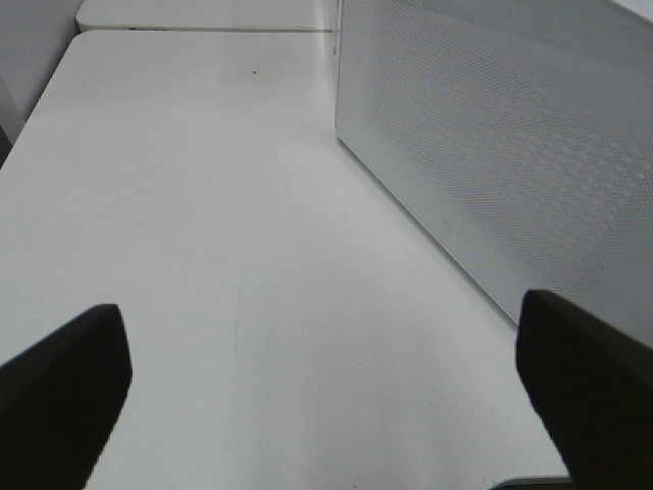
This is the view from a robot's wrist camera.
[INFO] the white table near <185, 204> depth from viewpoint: 48.4 centimeters
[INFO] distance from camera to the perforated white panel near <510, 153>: 33.6 centimeters
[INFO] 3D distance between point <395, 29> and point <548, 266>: 20.9 centimeters
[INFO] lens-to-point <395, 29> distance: 39.1 centimeters
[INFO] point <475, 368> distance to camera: 38.0 centimeters
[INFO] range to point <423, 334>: 39.7 centimeters
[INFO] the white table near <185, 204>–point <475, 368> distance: 29.6 centimeters
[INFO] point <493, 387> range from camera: 37.0 centimeters
